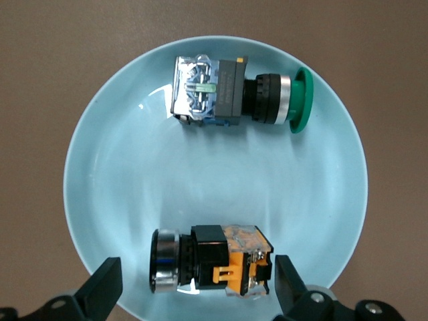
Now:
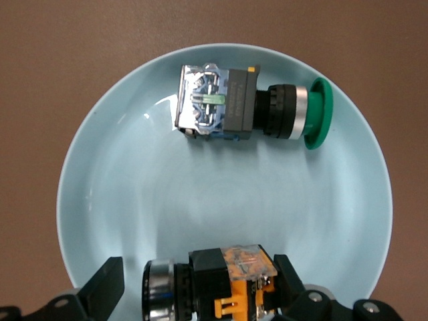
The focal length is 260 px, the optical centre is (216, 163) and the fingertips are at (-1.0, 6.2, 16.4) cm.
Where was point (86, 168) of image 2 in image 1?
[89, 153]
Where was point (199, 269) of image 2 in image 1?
[201, 240]
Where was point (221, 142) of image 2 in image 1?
[213, 127]
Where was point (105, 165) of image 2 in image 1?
[107, 150]
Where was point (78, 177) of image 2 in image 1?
[82, 162]
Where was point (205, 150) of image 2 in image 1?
[199, 135]
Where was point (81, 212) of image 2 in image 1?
[86, 192]
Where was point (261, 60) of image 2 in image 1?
[249, 51]
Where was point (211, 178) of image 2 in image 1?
[205, 161]
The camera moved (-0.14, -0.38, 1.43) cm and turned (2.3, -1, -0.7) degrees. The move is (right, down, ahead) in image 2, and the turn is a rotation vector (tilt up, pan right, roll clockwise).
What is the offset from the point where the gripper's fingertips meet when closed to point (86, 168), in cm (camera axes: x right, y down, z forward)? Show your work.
Same point in image 1: (89, 153)
Lens distortion: small
With the camera's turn undone = (89, 153) rotated by (-2.3, 1, 0.7) degrees = (95, 162)
Shift in x = 95 - 86 = 9 px, too small to triangulate
Depth by eye ≈ 15.1 cm
Right of the camera = (x - centre x) × depth / focal length = (86 - 216) × 15.1 / 260 = -7.5 cm
Down from the camera = (y - centre y) × depth / focal length = (168 - 163) × 15.1 / 260 = 0.3 cm
Offset = (right, down, depth) - fingertips = (-7.5, 0.3, 15.1) - (-1.0, 6.2, 16.4) = (-6.5, -5.9, -1.3) cm
Between the fingers? no
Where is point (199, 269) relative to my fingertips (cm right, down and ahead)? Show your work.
Same point in image 1: (201, 240)
Lens distortion: small
With the camera's turn undone = (201, 240) rotated by (-2.3, 1, 0.7) degrees = (204, 251)
Shift in y = 251 - 269 = -18 px
Pixels from centre = 251 - 163 = 88 px
Depth = (focal length × move down - pixels from centre × move ahead) / shift = (260 × (-0.38) - 88 × 1.43) / (-18) = (-98.8 - 125.84) / (-18) = -224.64 / (-18) = 12.5 cm
Right of the camera = (x - centre x) × depth / focal length = (199 - 216) × 12.5 / 260 = -0.8 cm
Down from the camera = (y - centre y) × depth / focal length = (269 - 163) × 12.5 / 260 = 5.1 cm
Offset = (right, down, depth) - fingertips = (-0.8, 5.1, 12.5) - (-1.0, 6.2, 16.4) = (0.2, -1.1, -3.9) cm
Between the fingers? maybe
